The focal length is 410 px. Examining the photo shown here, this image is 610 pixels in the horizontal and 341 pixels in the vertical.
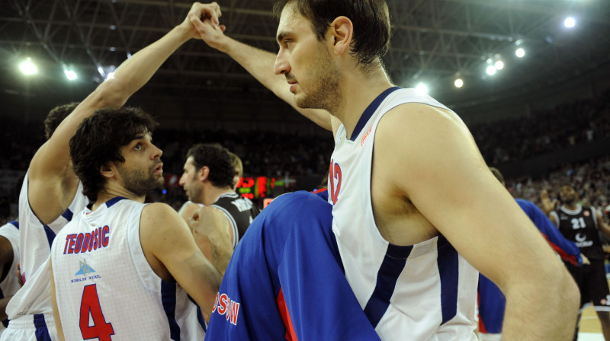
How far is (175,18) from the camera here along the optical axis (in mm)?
12203

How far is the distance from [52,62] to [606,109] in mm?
21841

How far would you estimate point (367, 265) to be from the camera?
3.64 feet

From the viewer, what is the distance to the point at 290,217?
118cm

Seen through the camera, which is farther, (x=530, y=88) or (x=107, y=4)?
(x=530, y=88)

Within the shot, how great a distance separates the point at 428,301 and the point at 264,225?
0.51 meters

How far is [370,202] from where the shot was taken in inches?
41.8

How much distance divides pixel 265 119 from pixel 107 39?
9.82 meters

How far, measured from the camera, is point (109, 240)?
1.72 metres

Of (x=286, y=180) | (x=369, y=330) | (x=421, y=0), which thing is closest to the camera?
(x=369, y=330)

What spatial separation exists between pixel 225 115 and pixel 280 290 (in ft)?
71.9

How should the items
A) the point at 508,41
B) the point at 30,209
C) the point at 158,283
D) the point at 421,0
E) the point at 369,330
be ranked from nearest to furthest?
the point at 369,330, the point at 158,283, the point at 30,209, the point at 421,0, the point at 508,41

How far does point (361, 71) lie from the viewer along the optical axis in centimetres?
139

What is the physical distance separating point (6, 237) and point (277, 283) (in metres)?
2.23

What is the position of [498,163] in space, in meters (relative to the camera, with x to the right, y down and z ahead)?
(9.54, -0.36, 20.08)

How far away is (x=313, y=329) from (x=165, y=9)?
14.2 meters

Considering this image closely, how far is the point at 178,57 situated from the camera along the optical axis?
15648 mm

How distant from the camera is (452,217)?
3.05 feet

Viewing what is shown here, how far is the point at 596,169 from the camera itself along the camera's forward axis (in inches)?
611

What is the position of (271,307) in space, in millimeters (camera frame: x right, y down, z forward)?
(-99, 398, 1184)

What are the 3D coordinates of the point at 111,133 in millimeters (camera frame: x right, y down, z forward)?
(-907, -174, 1910)

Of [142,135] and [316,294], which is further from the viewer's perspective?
[142,135]
